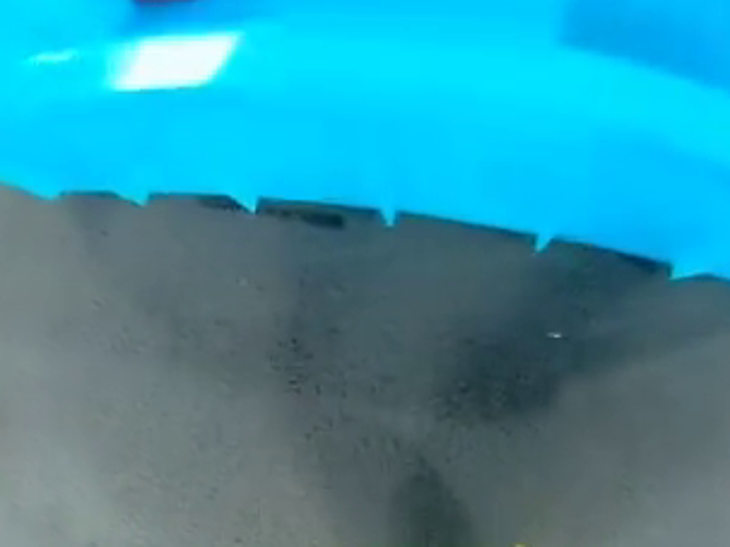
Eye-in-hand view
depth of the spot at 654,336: 10.6 cm
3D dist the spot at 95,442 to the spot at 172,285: 5.0 cm
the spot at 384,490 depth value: 11.0 cm
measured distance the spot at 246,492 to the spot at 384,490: 3.5 cm
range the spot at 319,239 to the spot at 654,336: 8.3 cm
